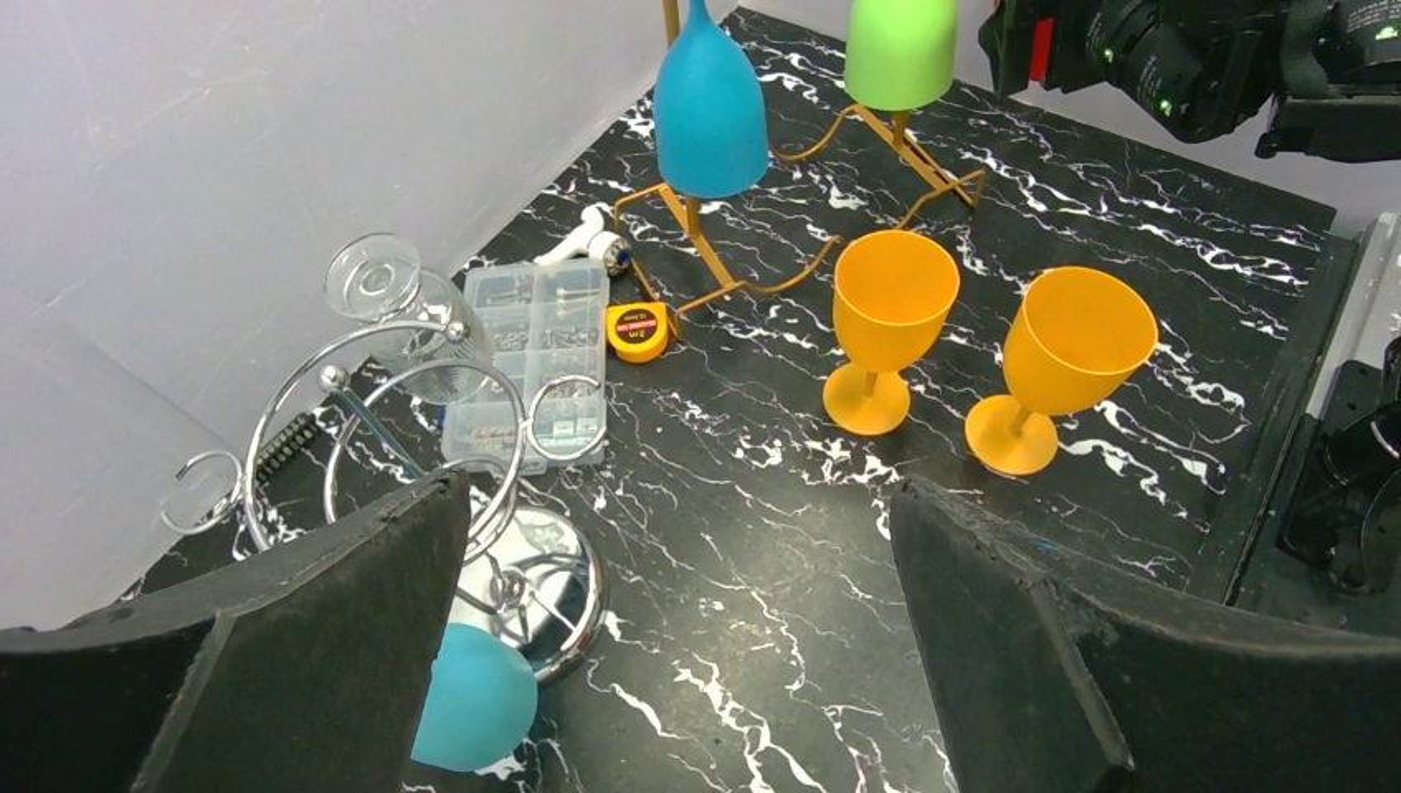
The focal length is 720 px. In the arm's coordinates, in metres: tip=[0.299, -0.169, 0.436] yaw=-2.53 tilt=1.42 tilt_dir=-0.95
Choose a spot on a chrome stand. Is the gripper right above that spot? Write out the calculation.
Chrome stand: pixel (532, 585)
Going straight down, the gripper lands at: (723, 731)
Offset right in the picture: about -0.145 m
Offset up in the picture: about 0.104 m
Picture right, in the arm's axes = (cos(yaw), sin(yaw)) = (cos(-2.53), sin(-2.53)) = (-0.819, -0.574)
Picture up, in the arm's axes = (-sin(yaw), cos(yaw)) = (0.574, -0.819)
Move = offset right * picture right + offset up * picture up = -0.145 * (-0.819, -0.574) + 0.104 * (0.574, -0.819) = (0.178, -0.002) m
New position = tip + move = (0.299, -0.169) + (0.178, -0.002) = (0.477, -0.171) m
Length of the move = sqrt(0.178^2 + (-0.002)^2) = 0.178 m
Lined up (within 0.02 m)? 0.178 >= 0.02, so no
